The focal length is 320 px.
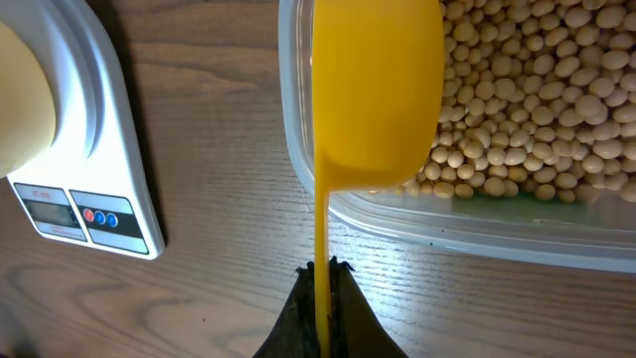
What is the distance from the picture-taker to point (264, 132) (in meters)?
0.21

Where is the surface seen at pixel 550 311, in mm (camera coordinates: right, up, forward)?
(136, -78, 184)

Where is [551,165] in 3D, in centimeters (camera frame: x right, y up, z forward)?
(8.9, 0.4, 12.1)

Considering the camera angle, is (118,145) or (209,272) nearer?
(118,145)

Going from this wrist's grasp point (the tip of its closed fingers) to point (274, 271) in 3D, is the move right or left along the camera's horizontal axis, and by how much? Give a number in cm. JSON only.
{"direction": "left", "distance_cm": 3.0}

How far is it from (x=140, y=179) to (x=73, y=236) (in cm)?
11.6

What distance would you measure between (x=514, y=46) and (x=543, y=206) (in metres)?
0.06

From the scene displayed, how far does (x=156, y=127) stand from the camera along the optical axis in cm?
23.9

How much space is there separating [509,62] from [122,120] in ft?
0.77

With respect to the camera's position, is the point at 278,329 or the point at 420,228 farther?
the point at 420,228

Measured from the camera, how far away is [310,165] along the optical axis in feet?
0.42

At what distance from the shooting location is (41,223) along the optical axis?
30.3 cm

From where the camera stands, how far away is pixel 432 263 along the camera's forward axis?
0.20 meters

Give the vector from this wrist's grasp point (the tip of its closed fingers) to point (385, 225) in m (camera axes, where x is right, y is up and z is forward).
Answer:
(0.027, 0.017, 0.028)

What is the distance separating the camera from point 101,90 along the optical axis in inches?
8.43

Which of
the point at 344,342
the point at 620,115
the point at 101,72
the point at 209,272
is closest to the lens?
the point at 344,342

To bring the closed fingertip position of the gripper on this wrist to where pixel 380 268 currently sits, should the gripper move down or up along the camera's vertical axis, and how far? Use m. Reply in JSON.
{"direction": "down", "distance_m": 0.025}

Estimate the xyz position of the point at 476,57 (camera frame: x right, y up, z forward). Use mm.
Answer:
(60, 45, 119)

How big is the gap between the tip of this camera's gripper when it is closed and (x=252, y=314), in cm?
19.8

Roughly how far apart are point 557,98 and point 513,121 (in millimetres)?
16

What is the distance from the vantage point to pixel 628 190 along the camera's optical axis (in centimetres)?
11.6

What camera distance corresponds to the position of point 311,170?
5.03 inches

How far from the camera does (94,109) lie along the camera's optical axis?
21.4cm

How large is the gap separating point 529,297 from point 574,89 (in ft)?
0.43

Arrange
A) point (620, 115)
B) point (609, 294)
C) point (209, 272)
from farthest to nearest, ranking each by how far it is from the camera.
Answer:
point (209, 272), point (609, 294), point (620, 115)

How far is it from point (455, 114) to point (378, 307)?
153 mm

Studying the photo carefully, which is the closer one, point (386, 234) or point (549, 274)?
point (386, 234)
